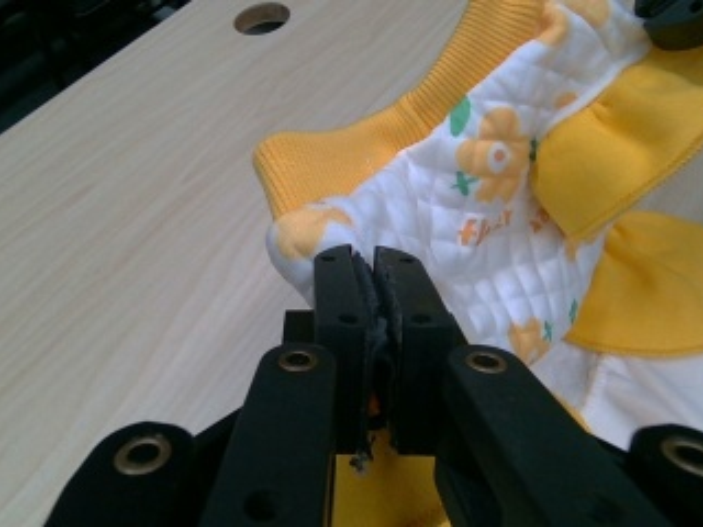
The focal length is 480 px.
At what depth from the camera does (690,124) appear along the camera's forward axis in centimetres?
11.7

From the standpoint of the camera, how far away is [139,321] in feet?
0.827

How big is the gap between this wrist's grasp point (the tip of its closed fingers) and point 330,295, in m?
0.027

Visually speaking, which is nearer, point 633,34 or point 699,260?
point 633,34

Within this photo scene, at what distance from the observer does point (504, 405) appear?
0.063 m

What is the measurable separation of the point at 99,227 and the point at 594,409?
288mm

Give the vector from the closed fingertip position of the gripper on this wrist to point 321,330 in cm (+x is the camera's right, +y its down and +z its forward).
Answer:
(-0.8, 0.4, -3.5)

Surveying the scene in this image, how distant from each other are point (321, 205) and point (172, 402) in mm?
155

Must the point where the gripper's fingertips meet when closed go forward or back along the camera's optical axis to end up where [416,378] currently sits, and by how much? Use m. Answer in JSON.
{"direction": "back", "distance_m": 0.033}

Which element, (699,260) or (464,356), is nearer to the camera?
(464,356)

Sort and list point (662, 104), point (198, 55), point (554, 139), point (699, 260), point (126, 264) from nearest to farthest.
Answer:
point (662, 104) → point (554, 139) → point (699, 260) → point (126, 264) → point (198, 55)

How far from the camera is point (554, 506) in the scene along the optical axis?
0.048 metres

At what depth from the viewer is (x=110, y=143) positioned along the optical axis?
1.103 feet

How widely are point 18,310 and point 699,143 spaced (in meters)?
0.315

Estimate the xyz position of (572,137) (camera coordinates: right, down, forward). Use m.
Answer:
(0.063, -0.036, 0.141)

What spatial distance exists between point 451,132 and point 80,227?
0.257 meters

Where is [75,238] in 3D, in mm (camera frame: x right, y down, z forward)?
(-173, -16, 289)

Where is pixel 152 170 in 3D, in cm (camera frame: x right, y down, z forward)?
(-13.5, -6.3, 31.6)

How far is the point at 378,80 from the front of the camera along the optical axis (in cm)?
34.6

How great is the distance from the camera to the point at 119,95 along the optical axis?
0.368 metres

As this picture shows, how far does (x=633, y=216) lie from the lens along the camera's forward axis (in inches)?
10.24

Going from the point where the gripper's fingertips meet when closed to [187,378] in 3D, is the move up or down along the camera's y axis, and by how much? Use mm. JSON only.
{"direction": "down", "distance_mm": 50}

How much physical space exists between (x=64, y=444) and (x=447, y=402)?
0.220m

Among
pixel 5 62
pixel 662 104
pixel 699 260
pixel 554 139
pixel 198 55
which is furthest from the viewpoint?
pixel 5 62

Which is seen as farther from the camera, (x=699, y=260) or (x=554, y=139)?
(x=699, y=260)

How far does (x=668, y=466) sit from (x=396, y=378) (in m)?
0.039

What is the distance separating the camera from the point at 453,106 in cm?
13.8
